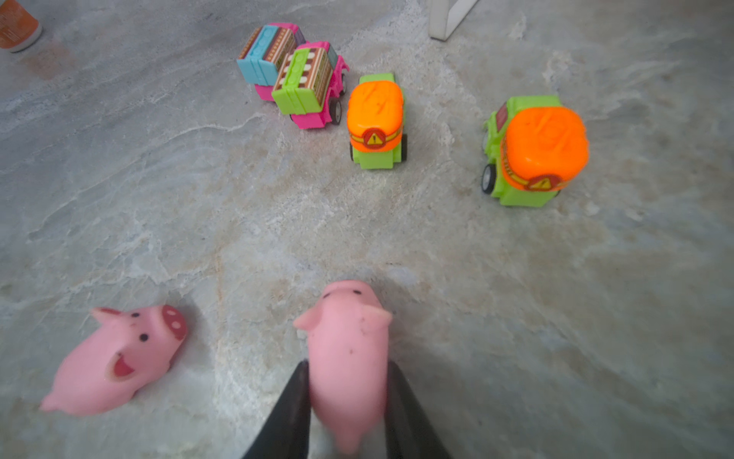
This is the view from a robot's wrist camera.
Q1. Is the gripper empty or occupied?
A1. Occupied

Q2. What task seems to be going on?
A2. The gripper seems to be picking up or putting down a toy animal among other toys.

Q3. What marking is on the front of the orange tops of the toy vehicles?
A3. They have a triangular warning-style sign with an exclamation mark.

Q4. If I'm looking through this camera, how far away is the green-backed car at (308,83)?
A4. The camera is 0.130 m from the green-backed car at (308,83).

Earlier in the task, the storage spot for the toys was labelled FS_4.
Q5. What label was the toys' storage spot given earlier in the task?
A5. The storage spot was labelled FS_4.

